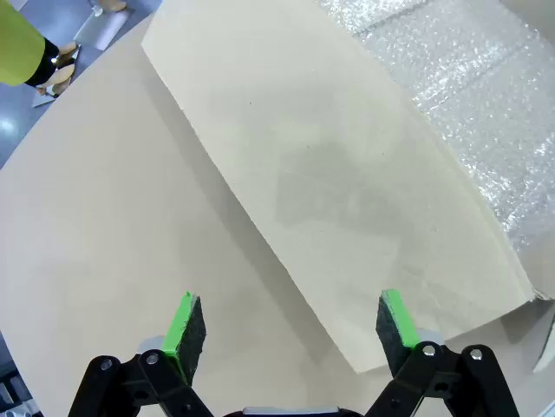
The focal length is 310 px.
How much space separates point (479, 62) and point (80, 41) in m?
1.939

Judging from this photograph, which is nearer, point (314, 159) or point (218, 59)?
point (314, 159)

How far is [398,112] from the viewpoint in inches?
5.50

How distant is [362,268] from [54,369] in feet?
1.160

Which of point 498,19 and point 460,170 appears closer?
point 460,170

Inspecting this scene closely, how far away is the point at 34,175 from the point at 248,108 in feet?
0.931

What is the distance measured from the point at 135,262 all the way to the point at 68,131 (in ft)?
0.565

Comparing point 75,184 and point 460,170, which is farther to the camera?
point 75,184

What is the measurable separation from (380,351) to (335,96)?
0.507ft

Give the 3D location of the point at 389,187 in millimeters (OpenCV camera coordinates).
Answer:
(57, -13, 153)

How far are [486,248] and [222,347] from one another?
0.206 metres

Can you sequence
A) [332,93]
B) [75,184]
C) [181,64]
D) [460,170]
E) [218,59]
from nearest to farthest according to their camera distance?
[460,170] < [332,93] < [218,59] < [181,64] < [75,184]

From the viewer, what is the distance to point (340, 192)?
6.75 inches

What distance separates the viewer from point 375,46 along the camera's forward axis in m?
0.234

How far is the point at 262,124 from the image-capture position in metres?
0.192

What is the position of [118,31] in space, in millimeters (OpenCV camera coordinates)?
(-879, -1003, 1381)

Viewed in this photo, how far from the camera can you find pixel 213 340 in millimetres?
241

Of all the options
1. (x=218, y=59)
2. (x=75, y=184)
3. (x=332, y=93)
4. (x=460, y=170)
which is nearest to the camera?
(x=460, y=170)

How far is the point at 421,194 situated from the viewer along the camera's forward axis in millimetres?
143

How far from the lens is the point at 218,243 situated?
0.811ft

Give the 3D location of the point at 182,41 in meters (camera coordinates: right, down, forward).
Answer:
(-0.076, -0.137, 0.218)

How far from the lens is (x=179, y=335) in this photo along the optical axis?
0.113 meters

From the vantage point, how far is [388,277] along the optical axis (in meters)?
0.166
